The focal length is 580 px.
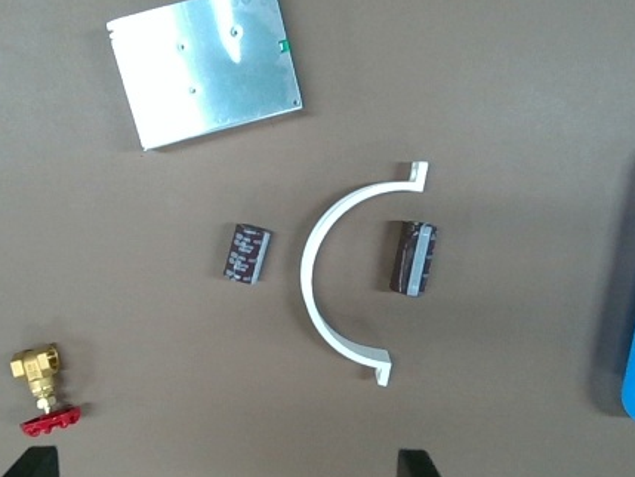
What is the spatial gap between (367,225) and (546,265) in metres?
0.172

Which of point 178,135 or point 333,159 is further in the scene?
point 333,159

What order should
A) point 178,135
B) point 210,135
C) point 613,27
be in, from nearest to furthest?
point 178,135
point 210,135
point 613,27

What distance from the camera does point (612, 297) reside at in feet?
1.837

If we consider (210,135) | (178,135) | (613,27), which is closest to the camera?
(178,135)

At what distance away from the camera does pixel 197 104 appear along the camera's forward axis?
445 mm

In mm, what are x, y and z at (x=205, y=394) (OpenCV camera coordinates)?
(-105, 146, 523)

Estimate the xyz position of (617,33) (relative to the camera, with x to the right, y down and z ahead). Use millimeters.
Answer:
(254, -174, 520)

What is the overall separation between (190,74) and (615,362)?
47.4cm

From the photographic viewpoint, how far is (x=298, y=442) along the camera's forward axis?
54.3 cm

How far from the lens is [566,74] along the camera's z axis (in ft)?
1.705

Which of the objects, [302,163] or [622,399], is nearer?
[302,163]

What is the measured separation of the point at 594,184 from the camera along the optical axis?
53.9 centimetres

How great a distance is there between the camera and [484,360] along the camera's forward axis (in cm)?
55.4

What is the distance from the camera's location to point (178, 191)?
49.1 centimetres

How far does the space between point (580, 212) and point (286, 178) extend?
0.882ft

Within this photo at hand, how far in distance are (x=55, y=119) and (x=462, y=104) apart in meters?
0.347

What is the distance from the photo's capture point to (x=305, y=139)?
19.61 inches

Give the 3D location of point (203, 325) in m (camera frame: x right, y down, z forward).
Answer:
(-0.104, 0.079, 0.513)

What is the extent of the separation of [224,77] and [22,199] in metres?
0.204

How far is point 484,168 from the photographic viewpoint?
523 millimetres

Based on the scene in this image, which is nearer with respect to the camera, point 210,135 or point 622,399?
point 210,135

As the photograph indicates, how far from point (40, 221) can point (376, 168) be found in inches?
11.66
